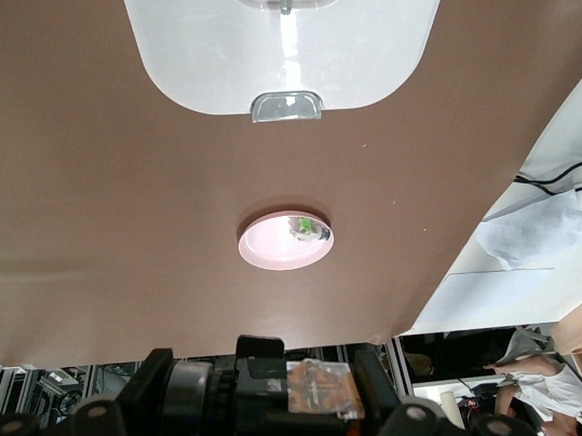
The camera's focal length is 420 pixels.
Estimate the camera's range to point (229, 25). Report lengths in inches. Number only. 12.6
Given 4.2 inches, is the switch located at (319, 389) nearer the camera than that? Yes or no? No
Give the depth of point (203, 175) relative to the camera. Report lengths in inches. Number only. 26.0
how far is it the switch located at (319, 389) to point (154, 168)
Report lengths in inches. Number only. 22.2
